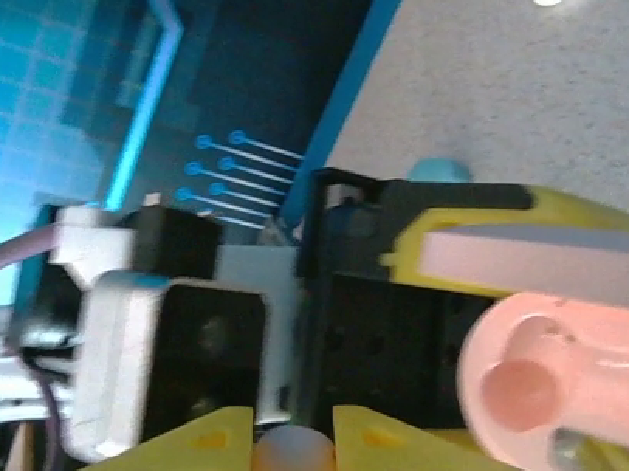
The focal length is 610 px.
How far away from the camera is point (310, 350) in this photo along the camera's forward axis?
0.17 meters

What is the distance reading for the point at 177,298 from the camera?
0.12m

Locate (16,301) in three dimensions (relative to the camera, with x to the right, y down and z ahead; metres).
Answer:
(-0.102, 0.023, 0.203)

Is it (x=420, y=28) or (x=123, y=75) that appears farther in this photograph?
(x=123, y=75)

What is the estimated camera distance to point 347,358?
0.556ft

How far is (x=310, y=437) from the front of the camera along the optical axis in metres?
0.09

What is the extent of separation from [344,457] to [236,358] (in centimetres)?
7.1

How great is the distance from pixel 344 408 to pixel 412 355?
0.309ft

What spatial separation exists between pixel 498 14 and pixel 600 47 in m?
0.12

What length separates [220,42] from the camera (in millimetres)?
689

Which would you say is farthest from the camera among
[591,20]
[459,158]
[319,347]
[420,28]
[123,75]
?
[123,75]

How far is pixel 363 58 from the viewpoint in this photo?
2.353 ft

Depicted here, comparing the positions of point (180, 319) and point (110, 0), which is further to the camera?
point (110, 0)

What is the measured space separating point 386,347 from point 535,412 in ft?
0.18

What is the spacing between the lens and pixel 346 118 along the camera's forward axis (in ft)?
2.33

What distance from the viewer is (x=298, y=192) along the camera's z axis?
0.79m

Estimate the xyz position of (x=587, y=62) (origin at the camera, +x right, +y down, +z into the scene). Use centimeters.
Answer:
(19.8, -12.5, 44.3)

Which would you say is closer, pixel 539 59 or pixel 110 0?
pixel 539 59

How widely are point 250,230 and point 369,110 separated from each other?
24.9 cm

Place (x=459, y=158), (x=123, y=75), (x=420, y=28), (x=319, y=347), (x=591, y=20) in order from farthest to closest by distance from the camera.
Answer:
1. (x=123, y=75)
2. (x=420, y=28)
3. (x=459, y=158)
4. (x=591, y=20)
5. (x=319, y=347)

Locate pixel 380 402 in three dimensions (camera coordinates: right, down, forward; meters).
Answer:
(0.018, 0.047, 0.174)

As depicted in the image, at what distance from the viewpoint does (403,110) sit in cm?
61.9

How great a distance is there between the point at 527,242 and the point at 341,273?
7.9cm
